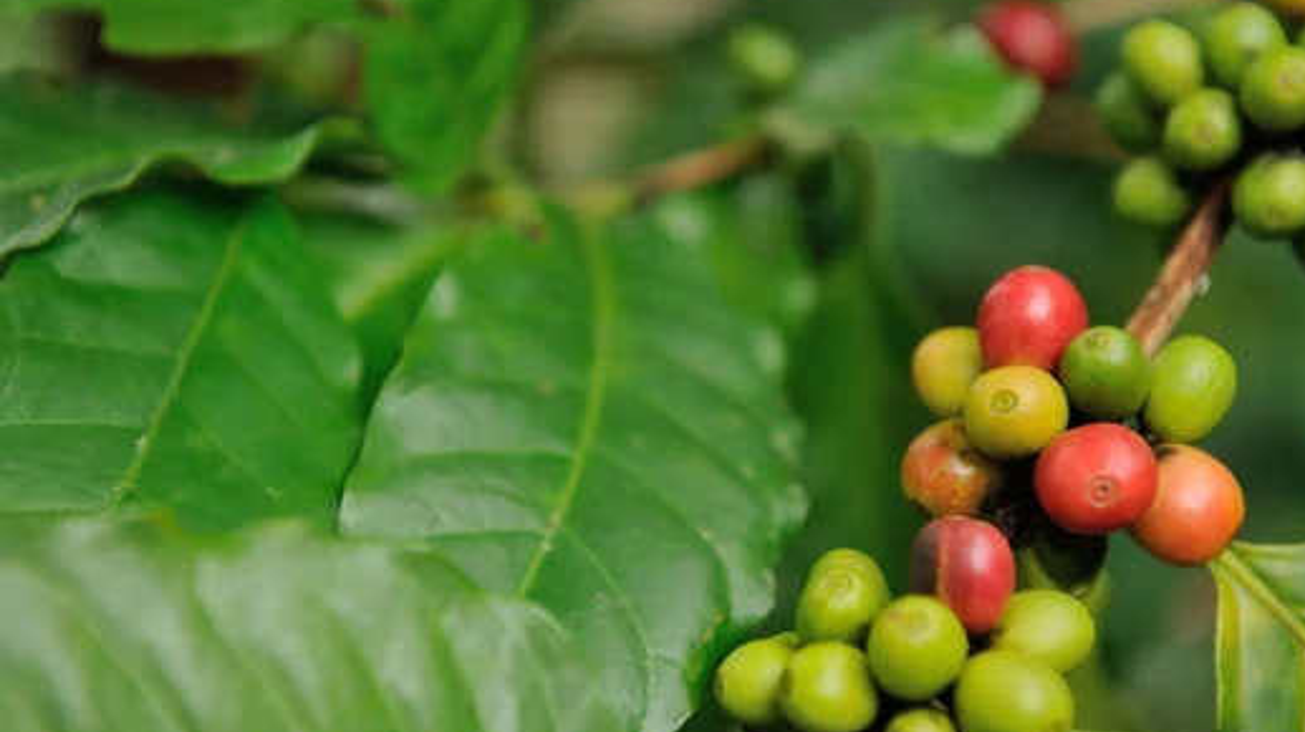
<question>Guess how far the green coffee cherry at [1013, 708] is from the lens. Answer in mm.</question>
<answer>247 mm</answer>
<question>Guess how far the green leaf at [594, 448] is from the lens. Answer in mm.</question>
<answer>305 mm</answer>
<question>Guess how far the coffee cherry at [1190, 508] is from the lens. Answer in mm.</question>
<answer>271 mm</answer>
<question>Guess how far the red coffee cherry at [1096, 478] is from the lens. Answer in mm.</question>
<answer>258 mm</answer>
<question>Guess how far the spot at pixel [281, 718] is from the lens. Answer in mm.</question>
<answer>237 mm</answer>
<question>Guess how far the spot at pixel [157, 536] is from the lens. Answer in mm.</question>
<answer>236 mm</answer>
